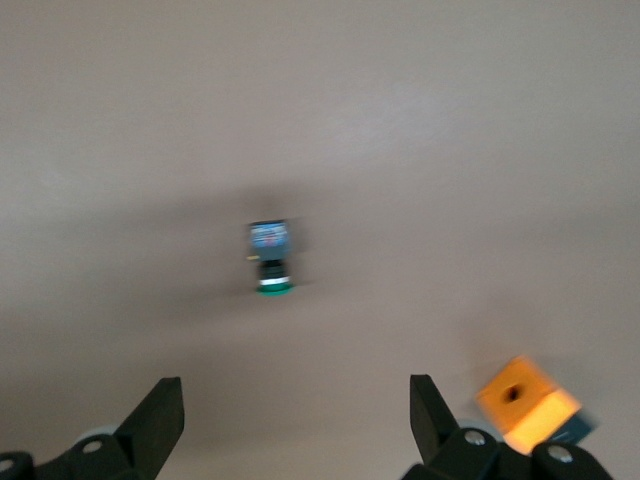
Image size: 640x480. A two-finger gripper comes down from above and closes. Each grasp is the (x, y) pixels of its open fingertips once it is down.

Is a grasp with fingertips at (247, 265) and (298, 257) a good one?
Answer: Yes

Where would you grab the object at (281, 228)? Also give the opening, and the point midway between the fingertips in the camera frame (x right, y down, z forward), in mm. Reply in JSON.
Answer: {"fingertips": [[247, 256], [298, 253]], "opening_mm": 56, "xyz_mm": [-54, 15, 426]}

